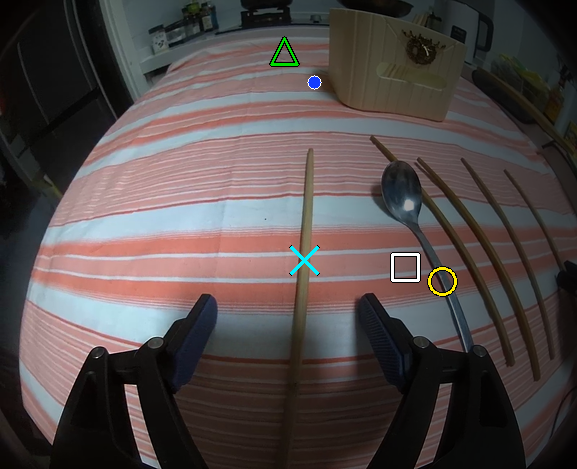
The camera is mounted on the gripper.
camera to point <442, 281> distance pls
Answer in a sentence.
In this image, the depth of point <442, 281> is roughly 0.118 meters.
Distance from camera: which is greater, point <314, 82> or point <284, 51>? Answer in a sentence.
When point <314, 82> and point <284, 51> are compared by camera distance, the farther is point <284, 51>.
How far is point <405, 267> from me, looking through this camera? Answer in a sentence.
Point <405, 267> is at a depth of 0.127 meters.
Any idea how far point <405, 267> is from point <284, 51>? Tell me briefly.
Straight-line distance, point <405, 267> to point <284, 51>: 0.540 meters.
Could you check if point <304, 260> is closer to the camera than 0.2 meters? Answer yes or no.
yes
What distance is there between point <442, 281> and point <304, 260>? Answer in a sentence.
Taking depth into account, point <442, 281> and point <304, 260> are 0.093 meters apart.
